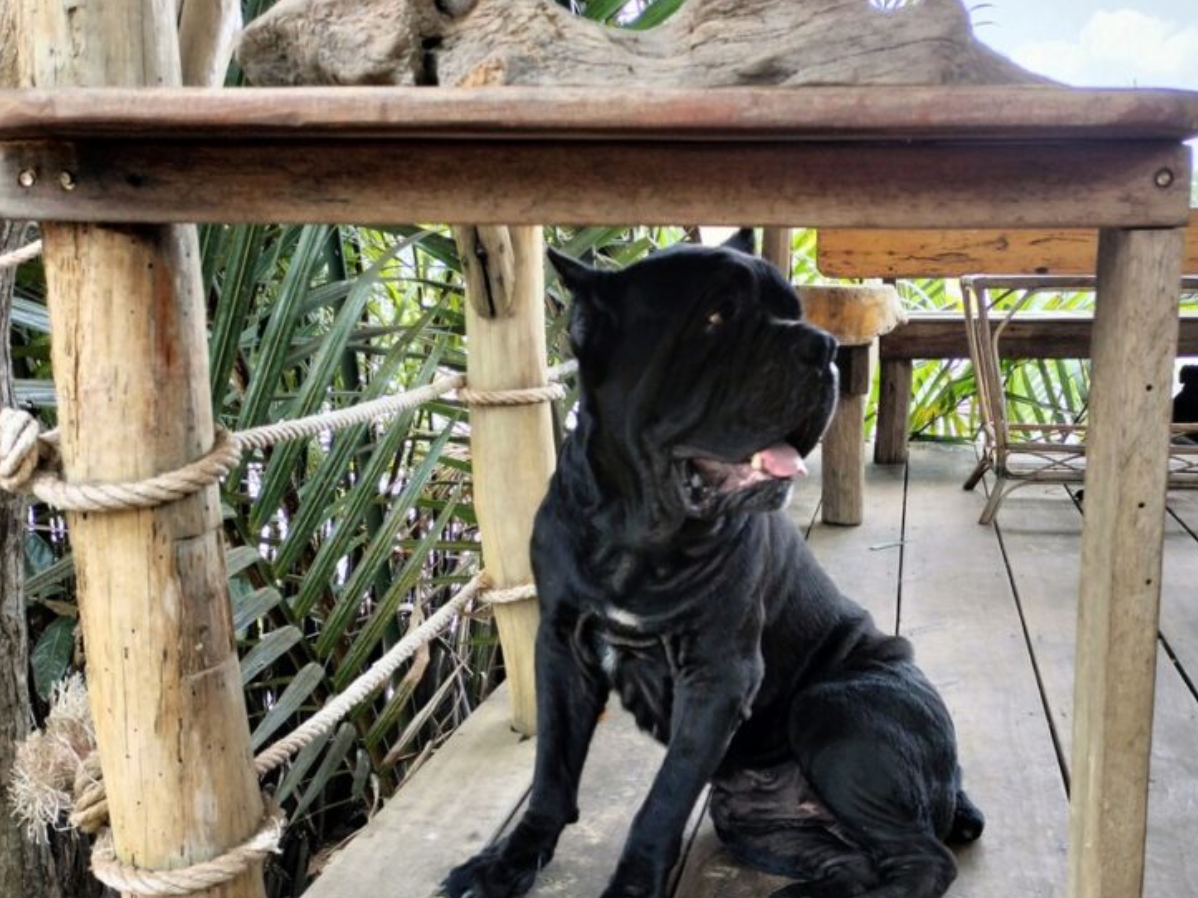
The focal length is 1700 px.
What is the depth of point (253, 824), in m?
1.44
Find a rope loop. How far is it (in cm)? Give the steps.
Position in the image: (193, 872)
Endpoints: (98, 880), (277, 845)
Size in the image = sqrt((277 - 98)^2 + (880 - 845)^2) = 182 px
Real size: about 14.9 cm
Distance = focal length * real size / size in the image = 1700 * 14.9 / 182 = 139.2 cm
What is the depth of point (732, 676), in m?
1.68
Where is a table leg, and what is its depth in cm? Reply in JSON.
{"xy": [1117, 679], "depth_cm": 133.6}
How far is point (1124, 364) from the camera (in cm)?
128.6
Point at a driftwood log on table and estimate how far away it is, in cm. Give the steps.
Position in the image: (701, 45)
Endpoints: (244, 32), (1041, 78)
Size in the image = sqrt((1041 - 244)^2 + (78 - 32)^2) = 798 px
Real size: about 59.2 cm
Distance = focal length * real size / size in the image = 1700 * 59.2 / 798 = 126.1 cm
